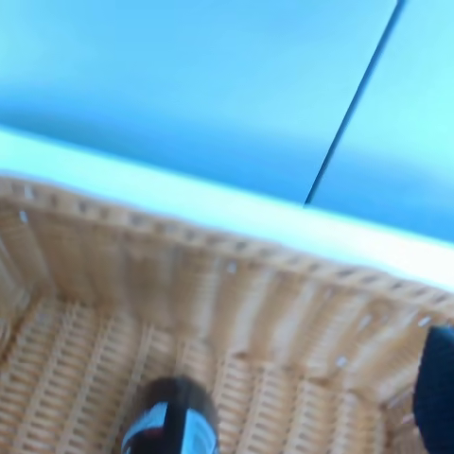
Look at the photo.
(1) Robot, how far forward along the approach axis is the basket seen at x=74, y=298 from your fingertips (centimetres)?
Solution: around 19.8 cm
(2) lateral offset of the basket from the gripper fingers (centimetres)?
Solution: 5.7 cm left
